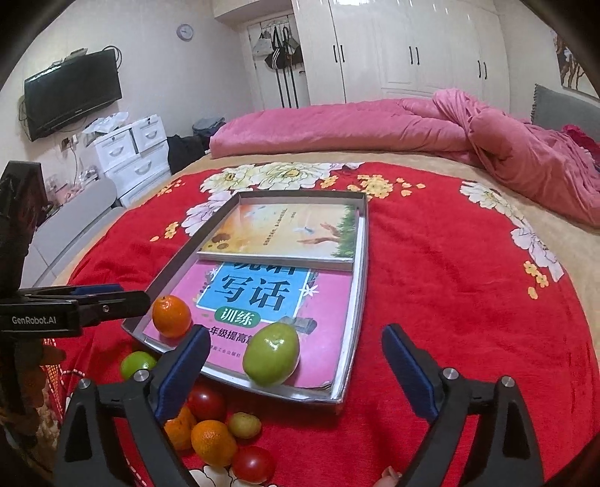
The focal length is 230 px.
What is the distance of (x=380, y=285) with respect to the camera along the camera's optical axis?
225 mm

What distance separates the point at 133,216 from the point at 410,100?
4.033ft

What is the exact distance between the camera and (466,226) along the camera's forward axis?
0.856 ft

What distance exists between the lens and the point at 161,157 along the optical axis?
127.8 cm

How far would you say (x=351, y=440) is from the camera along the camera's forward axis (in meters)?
0.122

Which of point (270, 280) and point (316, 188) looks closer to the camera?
point (270, 280)

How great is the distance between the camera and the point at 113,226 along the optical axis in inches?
16.97

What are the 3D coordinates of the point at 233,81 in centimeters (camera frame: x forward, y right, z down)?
(226.6, -84.6, -238.7)

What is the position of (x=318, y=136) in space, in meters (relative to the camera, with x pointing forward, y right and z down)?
(0.628, 0.064, -0.383)

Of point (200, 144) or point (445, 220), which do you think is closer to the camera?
point (445, 220)

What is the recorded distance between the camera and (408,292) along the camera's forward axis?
0.210 metres

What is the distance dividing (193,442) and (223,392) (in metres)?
0.055

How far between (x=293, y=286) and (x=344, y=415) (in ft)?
0.462

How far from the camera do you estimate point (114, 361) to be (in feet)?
0.598

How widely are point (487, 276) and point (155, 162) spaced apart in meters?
1.733

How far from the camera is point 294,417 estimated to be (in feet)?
0.472

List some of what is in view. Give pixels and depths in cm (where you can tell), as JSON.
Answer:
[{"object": "wall television", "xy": [71, 94]}, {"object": "green fruit", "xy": [272, 354], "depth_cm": 15.0}, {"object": "crumpled pink duvet", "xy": [488, 127]}, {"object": "grey tray", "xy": [360, 270]}]

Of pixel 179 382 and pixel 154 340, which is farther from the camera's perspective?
pixel 154 340
